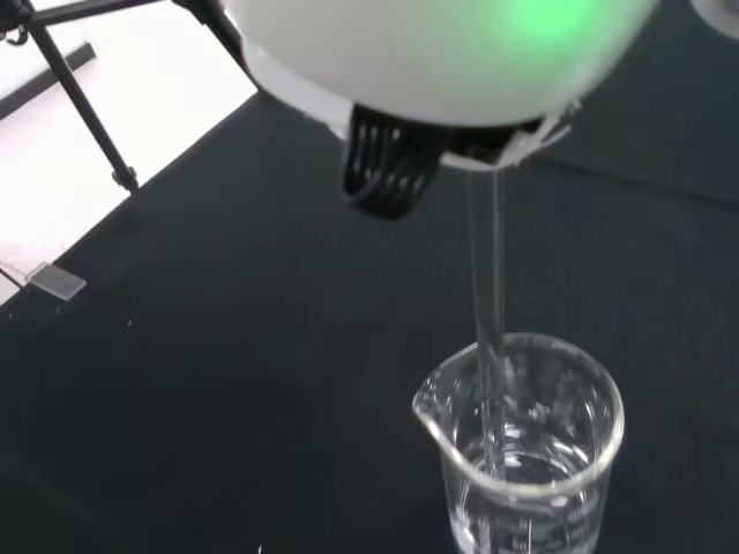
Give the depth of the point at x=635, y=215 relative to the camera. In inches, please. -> 17.5 in from the camera.
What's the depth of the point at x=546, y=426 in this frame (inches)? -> Estimated at 11.9 in.
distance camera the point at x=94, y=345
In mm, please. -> Its depth is about 437 mm.
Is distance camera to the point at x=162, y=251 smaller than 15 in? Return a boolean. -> False
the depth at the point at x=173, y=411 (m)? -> Maybe 0.394 m.
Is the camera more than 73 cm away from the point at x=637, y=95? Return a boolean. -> False
